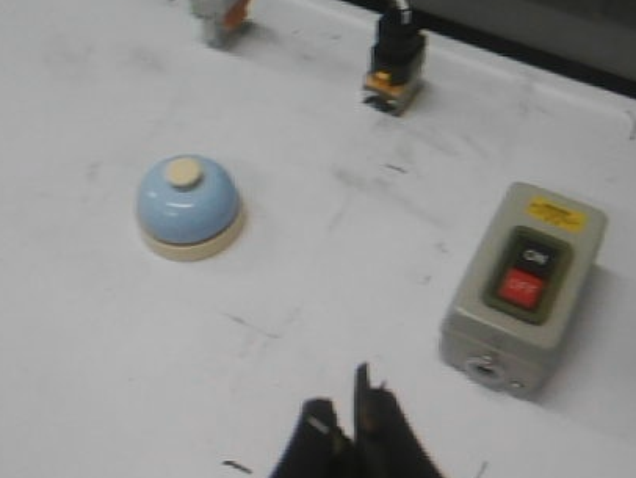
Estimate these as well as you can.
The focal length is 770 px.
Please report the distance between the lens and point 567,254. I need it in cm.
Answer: about 38.3 centimeters
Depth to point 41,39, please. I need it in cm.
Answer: about 55.9 centimeters
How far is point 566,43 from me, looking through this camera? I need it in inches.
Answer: about 20.6 inches
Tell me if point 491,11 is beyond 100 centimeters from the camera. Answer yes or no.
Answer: no
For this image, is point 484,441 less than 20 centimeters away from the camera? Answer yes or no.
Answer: no
